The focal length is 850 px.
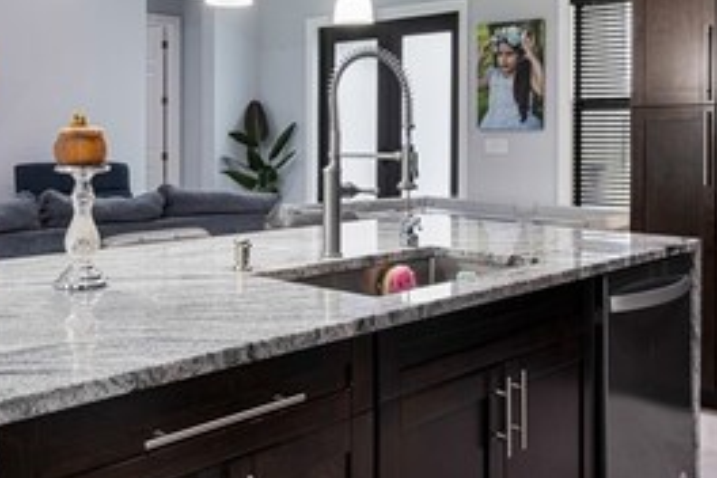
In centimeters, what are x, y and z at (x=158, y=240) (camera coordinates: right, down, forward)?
(-63, 0, 265)

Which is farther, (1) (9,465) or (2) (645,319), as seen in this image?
(2) (645,319)

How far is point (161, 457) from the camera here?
1.36 meters

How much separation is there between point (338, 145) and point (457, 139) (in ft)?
16.7

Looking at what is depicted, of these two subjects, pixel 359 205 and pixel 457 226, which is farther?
pixel 359 205

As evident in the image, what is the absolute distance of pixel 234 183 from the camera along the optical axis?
868 centimetres

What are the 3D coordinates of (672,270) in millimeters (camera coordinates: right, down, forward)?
(967, 82, 2816)

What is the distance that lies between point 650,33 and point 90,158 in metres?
3.17

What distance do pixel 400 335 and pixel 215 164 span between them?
7.03 m

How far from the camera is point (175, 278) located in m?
2.03

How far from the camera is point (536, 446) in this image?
7.41 feet

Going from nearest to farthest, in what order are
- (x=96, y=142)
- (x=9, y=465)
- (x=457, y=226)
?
(x=9, y=465), (x=96, y=142), (x=457, y=226)

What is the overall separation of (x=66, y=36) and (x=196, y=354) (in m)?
6.44

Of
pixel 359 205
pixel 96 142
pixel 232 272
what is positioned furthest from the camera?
pixel 359 205

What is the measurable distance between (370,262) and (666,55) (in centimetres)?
233

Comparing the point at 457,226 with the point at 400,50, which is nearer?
the point at 457,226

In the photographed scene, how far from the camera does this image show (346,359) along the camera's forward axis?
5.53 ft

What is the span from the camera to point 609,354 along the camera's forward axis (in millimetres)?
2489

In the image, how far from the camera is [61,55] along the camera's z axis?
7.05 m

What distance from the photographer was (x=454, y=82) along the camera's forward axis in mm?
7404

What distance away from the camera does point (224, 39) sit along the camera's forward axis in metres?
8.48

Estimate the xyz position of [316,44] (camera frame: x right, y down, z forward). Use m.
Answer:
(-0.43, -1.93, 8.27)

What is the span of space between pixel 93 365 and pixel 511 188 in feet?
19.9
